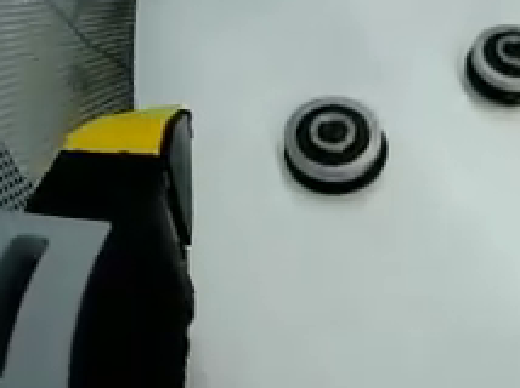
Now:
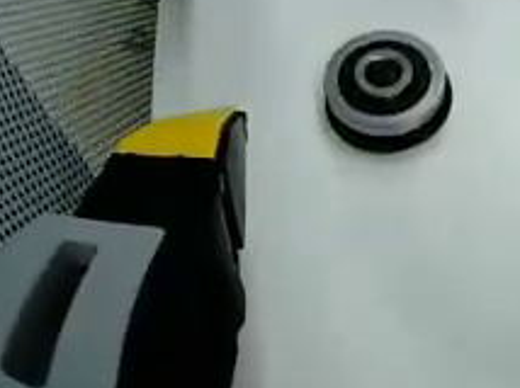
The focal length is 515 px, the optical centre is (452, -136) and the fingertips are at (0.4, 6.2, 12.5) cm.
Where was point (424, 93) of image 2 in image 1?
[365, 147]
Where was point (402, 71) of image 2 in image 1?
[347, 130]
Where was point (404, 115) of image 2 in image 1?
[350, 165]
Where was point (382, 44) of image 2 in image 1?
[331, 108]
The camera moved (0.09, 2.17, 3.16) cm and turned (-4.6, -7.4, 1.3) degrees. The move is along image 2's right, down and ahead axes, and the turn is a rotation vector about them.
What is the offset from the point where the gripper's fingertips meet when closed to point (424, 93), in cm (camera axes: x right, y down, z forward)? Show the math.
Same point in image 1: (365, 147)
Lens distortion: too large to triangulate
Depth by eye ≈ 15.7 cm
Right of the camera ≈ -0.9 cm
Down from the camera ≈ 7.5 cm
From the fingertips = (right, down, depth) − fingertips = (-0.9, 7.5, 15.7) − (0.4, 6.2, 12.5) = (-1.3, 1.3, 3.2) cm
Between the fingers? no
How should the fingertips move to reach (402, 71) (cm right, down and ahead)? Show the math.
Same point in image 1: (347, 130)
Lens distortion: too large to triangulate
Depth by eye ≈ 16.3 cm
Right of the camera ≈ -1.7 cm
Down from the camera ≈ 7.0 cm
From the fingertips = (right, down, depth) − fingertips = (-1.7, 7.0, 16.3) − (0.4, 6.2, 12.5) = (-2.1, 0.8, 3.8) cm
Between the fingers? no
